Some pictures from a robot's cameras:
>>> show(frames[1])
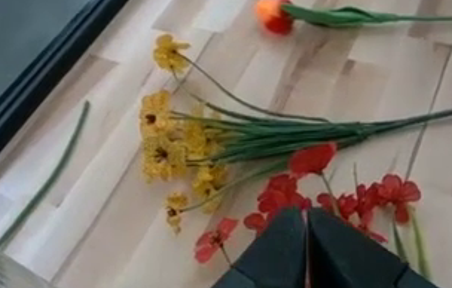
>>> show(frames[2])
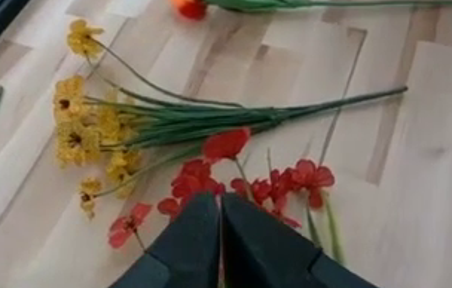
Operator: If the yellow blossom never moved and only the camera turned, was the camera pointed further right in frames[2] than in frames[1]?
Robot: yes
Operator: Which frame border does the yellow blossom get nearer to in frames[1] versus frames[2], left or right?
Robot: right
